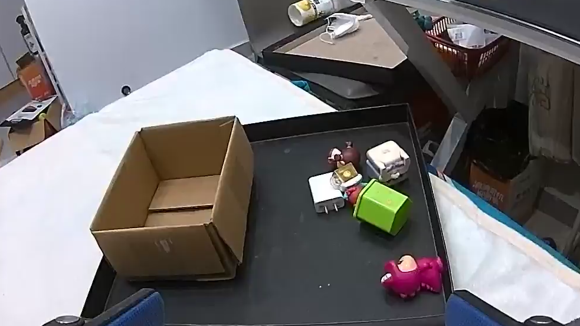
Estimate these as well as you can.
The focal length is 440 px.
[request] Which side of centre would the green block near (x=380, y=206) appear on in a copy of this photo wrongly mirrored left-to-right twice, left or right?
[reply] Right
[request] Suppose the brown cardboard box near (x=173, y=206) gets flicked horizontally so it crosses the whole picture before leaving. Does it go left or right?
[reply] Right
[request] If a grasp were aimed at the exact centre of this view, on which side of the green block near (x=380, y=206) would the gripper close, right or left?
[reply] Left
